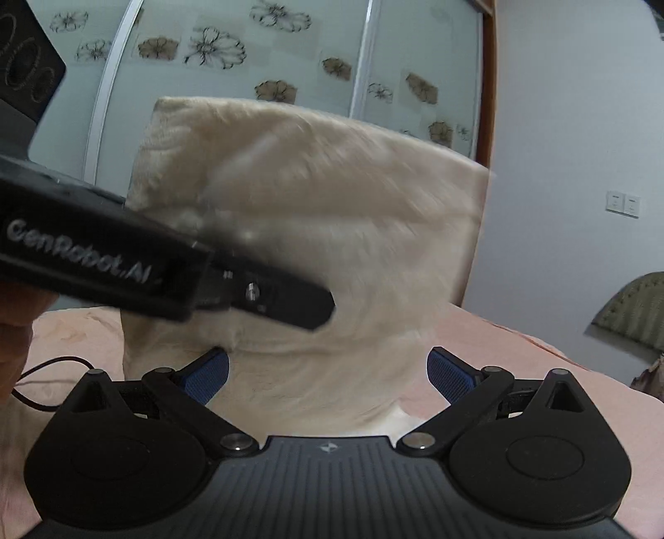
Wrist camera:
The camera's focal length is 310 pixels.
### Could you estimate how far the bed located at column 519, row 365 is from the camera? (in m)
Not visible? Then just say 'unknown'.
0.467

### If you measured straight from the point at column 321, row 103 to the point at column 561, row 285 with a ruler, what would you get? (in m)
1.325

### Judging from the image, how far is the point at column 493, row 173 from the point at column 496, row 270? (in m)
0.541

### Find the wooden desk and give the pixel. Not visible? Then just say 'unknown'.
unknown

